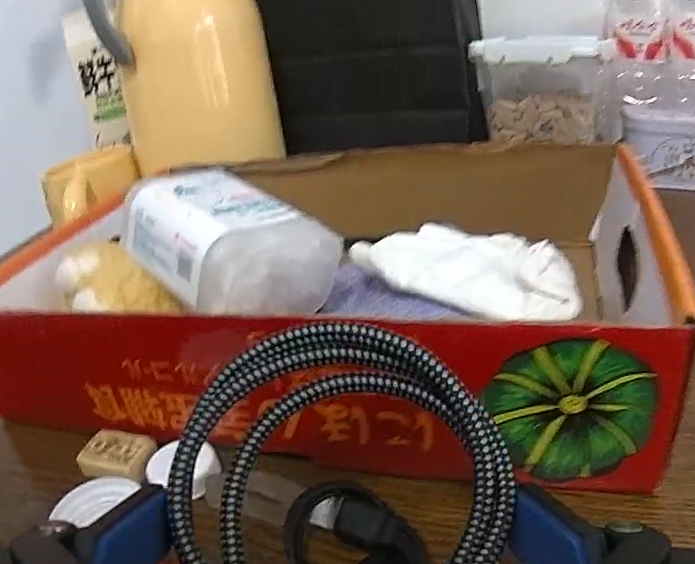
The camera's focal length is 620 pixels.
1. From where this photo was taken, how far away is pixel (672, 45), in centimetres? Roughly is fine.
About 50 centimetres.
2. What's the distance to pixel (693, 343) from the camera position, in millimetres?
About 163 millimetres.
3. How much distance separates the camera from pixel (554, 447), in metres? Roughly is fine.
About 0.19 metres.
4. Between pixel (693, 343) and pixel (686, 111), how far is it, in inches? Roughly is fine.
About 17 inches.
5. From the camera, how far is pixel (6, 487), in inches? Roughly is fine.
About 10 inches.
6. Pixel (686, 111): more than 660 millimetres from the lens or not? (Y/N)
N.
